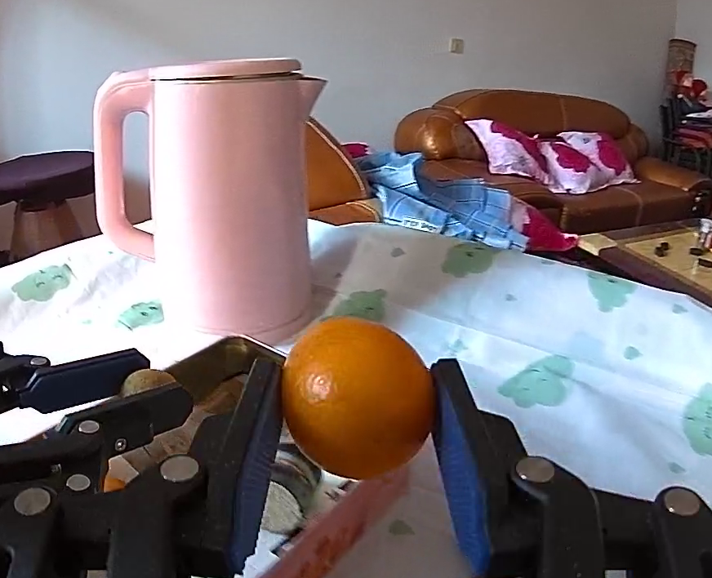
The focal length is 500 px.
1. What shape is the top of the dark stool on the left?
Round
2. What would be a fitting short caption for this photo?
Robot gripper holding an orange
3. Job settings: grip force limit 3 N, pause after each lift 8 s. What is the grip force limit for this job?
The grip force limit is 3 N.
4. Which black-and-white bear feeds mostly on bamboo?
The giant panda
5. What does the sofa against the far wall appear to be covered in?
It appears to be covered in brown leather or something like it.
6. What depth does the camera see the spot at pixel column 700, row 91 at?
10.5 feet.
